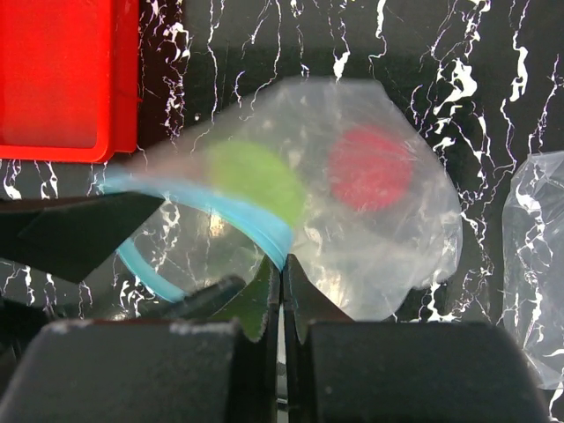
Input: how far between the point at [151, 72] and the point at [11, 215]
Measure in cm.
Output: Approximately 27.8cm.
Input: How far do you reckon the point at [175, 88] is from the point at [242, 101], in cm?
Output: Estimated: 8.1cm.
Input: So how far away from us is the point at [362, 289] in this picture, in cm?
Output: 37.7cm.
